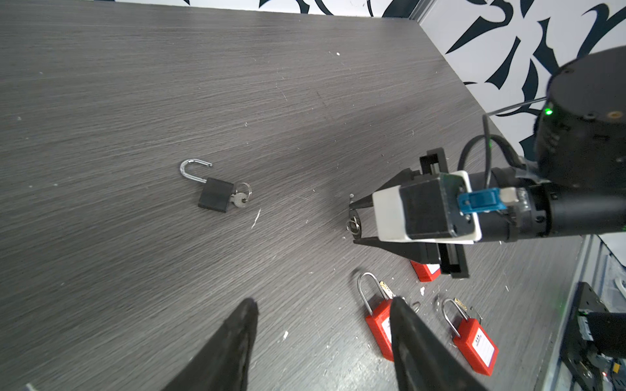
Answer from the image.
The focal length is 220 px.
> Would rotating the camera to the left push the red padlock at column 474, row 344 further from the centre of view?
yes
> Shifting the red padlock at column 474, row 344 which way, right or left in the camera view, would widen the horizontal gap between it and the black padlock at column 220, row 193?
right
